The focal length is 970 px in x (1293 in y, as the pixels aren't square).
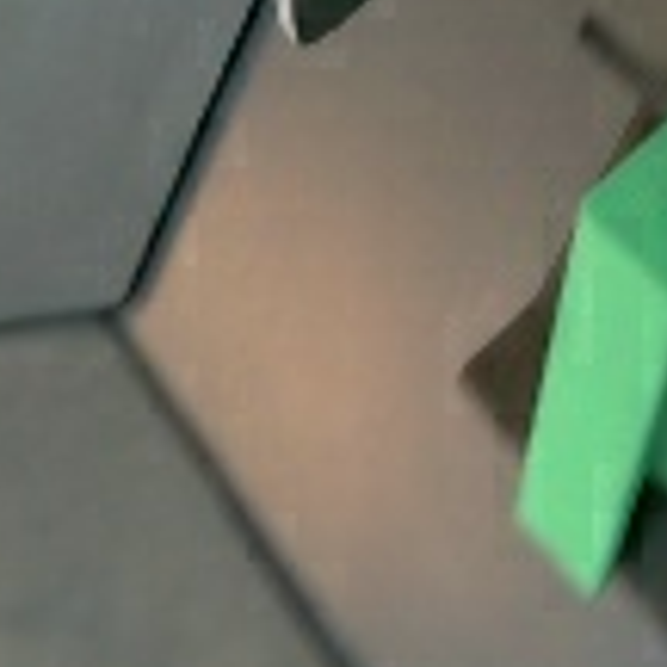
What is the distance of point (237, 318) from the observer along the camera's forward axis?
451 mm

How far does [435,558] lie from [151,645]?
0.410ft

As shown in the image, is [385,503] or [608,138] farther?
[385,503]

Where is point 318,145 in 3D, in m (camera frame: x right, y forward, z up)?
(-0.005, 0.425, 0.061)

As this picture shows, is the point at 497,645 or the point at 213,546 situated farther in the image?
the point at 213,546

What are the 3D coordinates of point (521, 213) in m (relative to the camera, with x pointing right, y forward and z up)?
(0.073, 0.368, 0.035)

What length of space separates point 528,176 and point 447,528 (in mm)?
110

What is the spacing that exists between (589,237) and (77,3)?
0.922ft

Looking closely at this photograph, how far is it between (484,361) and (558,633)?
85 mm

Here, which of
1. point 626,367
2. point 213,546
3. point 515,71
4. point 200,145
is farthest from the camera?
point 200,145

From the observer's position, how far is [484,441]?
1.236ft

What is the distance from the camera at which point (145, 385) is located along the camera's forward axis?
47.8 centimetres

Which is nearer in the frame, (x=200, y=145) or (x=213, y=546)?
(x=213, y=546)

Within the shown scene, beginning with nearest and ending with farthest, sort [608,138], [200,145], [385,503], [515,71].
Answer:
[608,138] → [515,71] → [385,503] → [200,145]

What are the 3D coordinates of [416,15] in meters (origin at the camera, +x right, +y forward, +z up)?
(0.035, 0.396, 0.098)

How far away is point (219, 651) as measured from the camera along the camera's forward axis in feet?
1.36

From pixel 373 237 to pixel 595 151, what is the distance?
0.331 ft

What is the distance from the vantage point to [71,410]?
47.4cm

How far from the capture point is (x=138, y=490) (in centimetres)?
45.3

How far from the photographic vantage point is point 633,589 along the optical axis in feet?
1.00

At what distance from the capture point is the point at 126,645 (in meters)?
0.42

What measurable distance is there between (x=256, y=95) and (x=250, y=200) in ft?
0.12

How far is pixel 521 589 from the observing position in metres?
0.37
